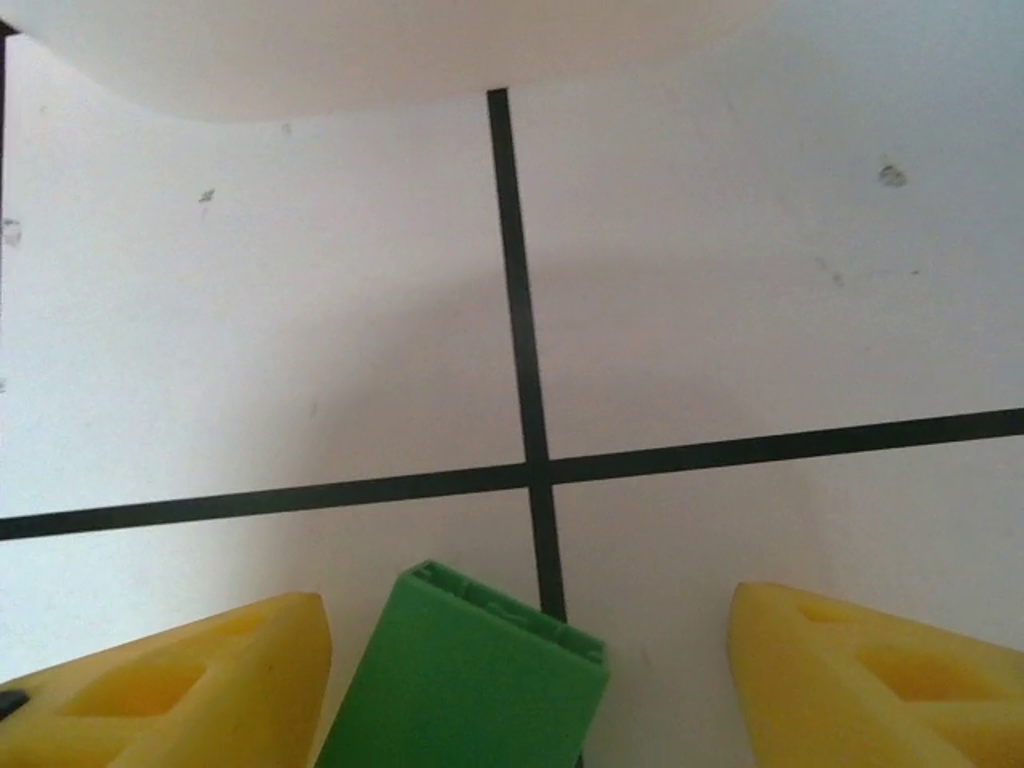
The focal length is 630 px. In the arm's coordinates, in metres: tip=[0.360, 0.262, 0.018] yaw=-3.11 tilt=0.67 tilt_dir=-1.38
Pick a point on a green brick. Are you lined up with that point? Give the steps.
Green brick: at (466, 679)
Going straight down, the gripper lands at: (525, 624)
Gap right in the picture ≈ -0.006 m
Gap up in the picture ≈ -0.004 m
Picture right, in the arm's axes = (cos(yaw), sin(yaw)) = (cos(-3.11), sin(-3.11)) = (-1.000, -0.032)
Picture up, in the arm's axes = (-sin(yaw), cos(yaw)) = (0.032, -1.000)
Move = gap right · picture right + gap up · picture up = -0.006 · (-1.000, -0.032) + (-0.004) · (0.032, -1.000) = (0.006, 0.004) m
New position = tip + move = (0.360, 0.262) + (0.006, 0.004) = (0.366, 0.266) m
Distance to move = √(0.006² + 0.004²) = 0.007 m
Lined up (within 0.02 m)? 0.007 < 0.02, so yes
